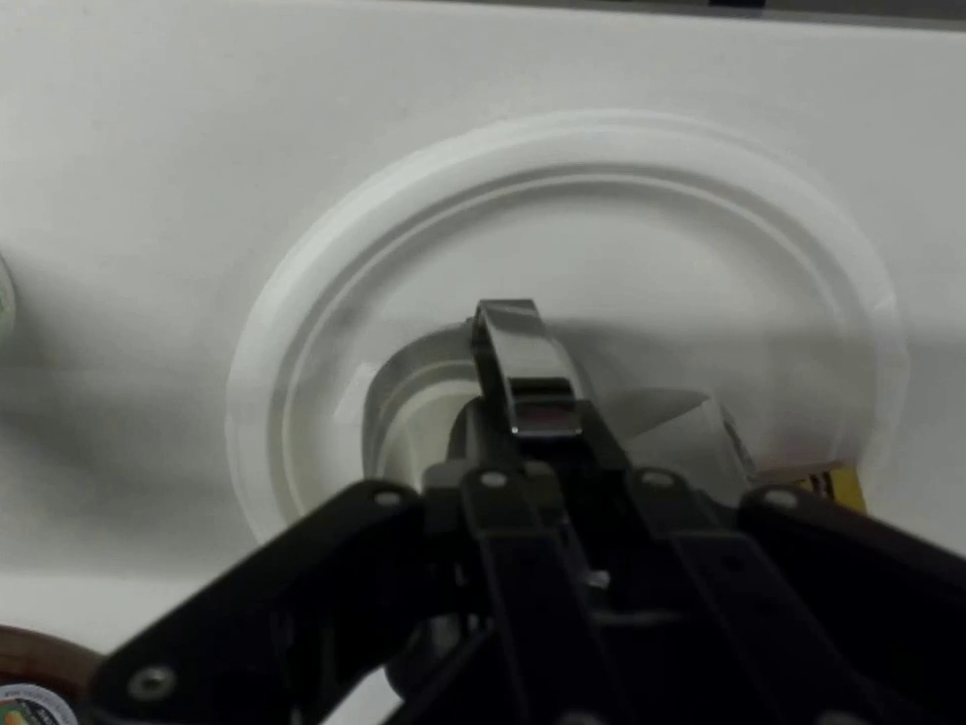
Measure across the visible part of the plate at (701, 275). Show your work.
Real size ~ 21.3 cm
Edges: (239, 341), (889, 284)
Size in pixels = sqrt((889 - 239)**2 + (341 - 284)**2) = 652 px
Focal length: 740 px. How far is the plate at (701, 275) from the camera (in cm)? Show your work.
Distance from the camera = focal length * real size / size in pixels = 740 * 21.3 / 652 = 24.2 cm
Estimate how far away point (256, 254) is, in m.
0.240
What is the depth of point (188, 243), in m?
0.239
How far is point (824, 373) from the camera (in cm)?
25.6
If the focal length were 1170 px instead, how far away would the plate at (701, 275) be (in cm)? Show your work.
Distance from the camera = focal length * real size / size in pixels = 1170 * 21.3 / 652 = 38.2 cm
